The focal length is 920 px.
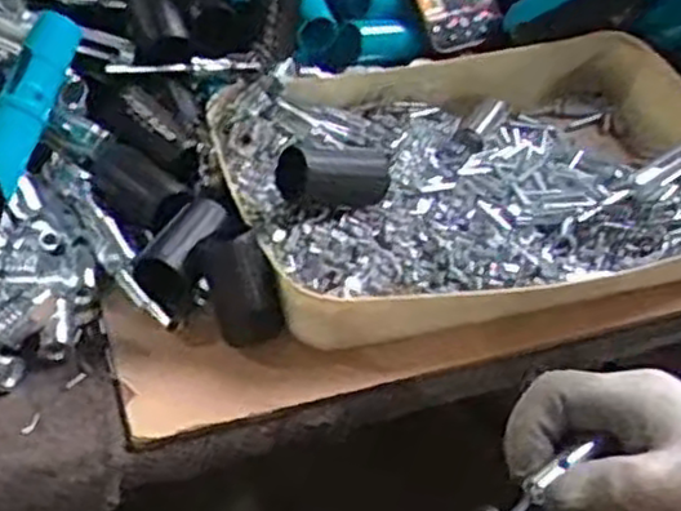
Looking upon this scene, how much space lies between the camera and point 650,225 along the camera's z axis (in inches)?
22.14

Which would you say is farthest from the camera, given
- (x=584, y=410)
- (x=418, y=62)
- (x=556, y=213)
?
(x=418, y=62)

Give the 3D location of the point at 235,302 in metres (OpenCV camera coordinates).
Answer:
(-0.058, 0.026, 0.514)

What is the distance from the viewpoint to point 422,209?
564 mm

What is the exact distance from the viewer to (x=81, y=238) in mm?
552

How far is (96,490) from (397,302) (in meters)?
0.182

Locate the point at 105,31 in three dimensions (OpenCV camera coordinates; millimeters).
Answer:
(-153, -146, 608)

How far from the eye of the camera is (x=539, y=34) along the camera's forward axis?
0.680 metres

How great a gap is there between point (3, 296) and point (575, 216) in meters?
0.334

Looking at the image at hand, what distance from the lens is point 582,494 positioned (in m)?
0.361

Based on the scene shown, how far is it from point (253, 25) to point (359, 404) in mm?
269

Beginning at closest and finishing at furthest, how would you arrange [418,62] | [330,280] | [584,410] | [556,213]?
[584,410] < [330,280] < [556,213] < [418,62]

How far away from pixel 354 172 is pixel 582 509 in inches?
9.75

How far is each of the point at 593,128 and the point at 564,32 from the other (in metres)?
0.074

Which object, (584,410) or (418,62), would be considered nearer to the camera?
(584,410)

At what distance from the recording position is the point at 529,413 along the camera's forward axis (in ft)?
1.258

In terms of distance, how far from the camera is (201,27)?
617mm

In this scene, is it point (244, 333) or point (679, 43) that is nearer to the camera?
point (244, 333)

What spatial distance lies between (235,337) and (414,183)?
160 mm

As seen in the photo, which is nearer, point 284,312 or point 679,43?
point 284,312

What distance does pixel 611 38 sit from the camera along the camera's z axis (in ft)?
2.234

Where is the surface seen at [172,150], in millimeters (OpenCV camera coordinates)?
(-104, -65, 575)

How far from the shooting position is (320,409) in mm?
499
